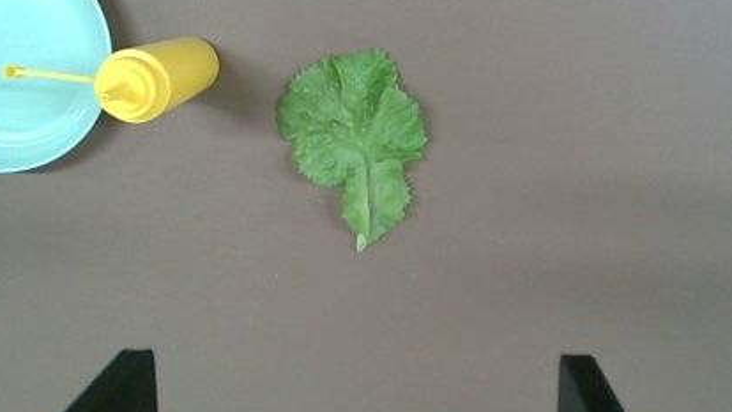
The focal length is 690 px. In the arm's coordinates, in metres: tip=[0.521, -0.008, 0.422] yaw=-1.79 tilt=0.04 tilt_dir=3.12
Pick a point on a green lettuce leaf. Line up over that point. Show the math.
Green lettuce leaf: pixel (352, 126)
Going straight down, the gripper lands at: (388, 118)
Gap right in the image ≈ -0.030 m
Gap up in the image ≈ -0.006 m
Image right, in the arm's axes = (cos(yaw), sin(yaw)) = (cos(-1.79), sin(-1.79)) = (-0.217, -0.976)
Image up, in the arm's axes = (-sin(yaw), cos(yaw)) = (0.976, -0.217)
Move = gap right * image right + gap up * image up = -0.030 * (-0.217, -0.976) + (-0.006) * (0.976, -0.217) = (0.001, 0.031) m
New position = tip + move = (0.521, -0.008) + (0.001, 0.031) = (0.522, 0.023) m
Length of the move = sqrt(0.001^2 + 0.031^2) = 0.031 m
Lined up before the move (within 0.02 m)? 0.031 >= 0.02, so no
